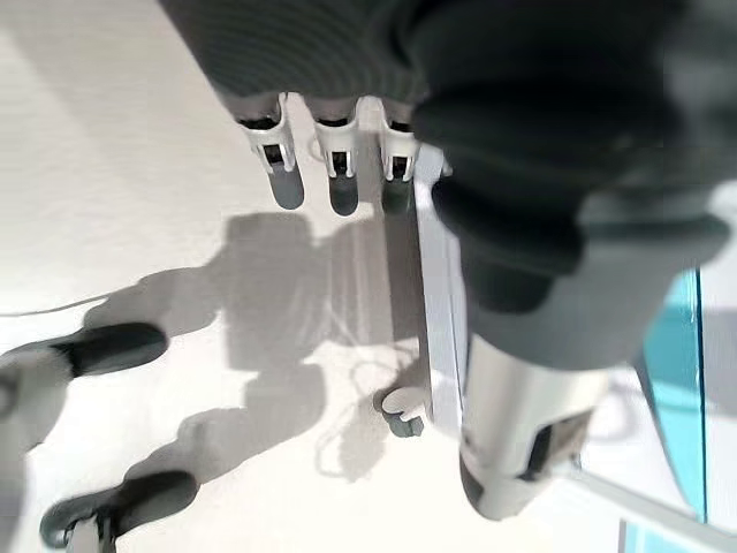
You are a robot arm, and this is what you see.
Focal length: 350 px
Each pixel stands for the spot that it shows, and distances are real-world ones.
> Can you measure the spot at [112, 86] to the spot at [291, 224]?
Approx. 33 cm
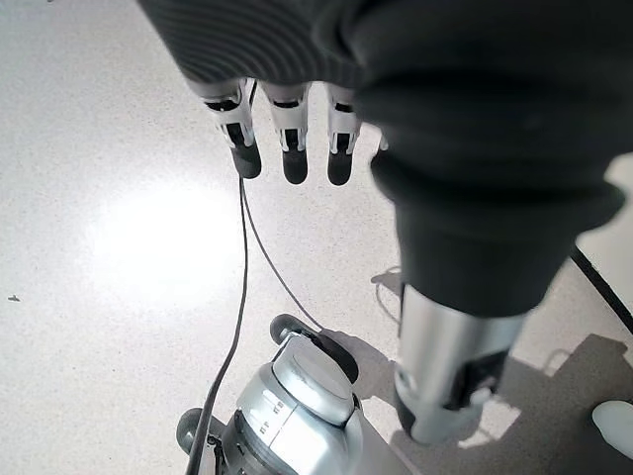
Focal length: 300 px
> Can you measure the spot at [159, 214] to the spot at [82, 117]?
Approx. 26 cm
